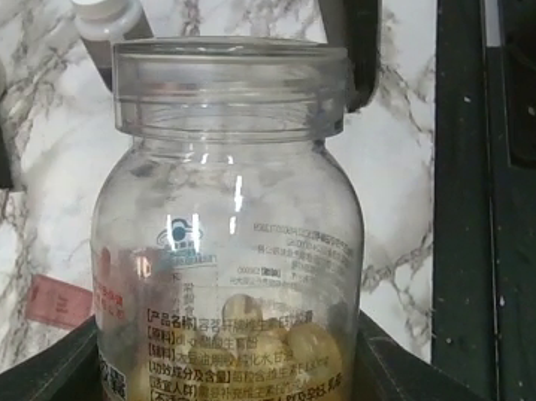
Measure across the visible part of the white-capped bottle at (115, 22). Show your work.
Physical size ≈ 4.8 cm
Edges: (83, 39), (143, 9)
Size in the image = √((143 − 83)² + (39 − 9)²) = 67 px
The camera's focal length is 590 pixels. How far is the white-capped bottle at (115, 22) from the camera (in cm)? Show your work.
Depth = focal length × physical size ÷ size in the image = 590 × 4.8 ÷ 67 = 42.3 cm
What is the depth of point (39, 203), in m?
0.426
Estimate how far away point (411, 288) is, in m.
0.347
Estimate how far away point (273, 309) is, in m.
0.095
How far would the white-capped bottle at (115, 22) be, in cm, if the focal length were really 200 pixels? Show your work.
Depth = focal length × physical size ÷ size in the image = 200 × 4.8 ÷ 67 = 14.3 cm
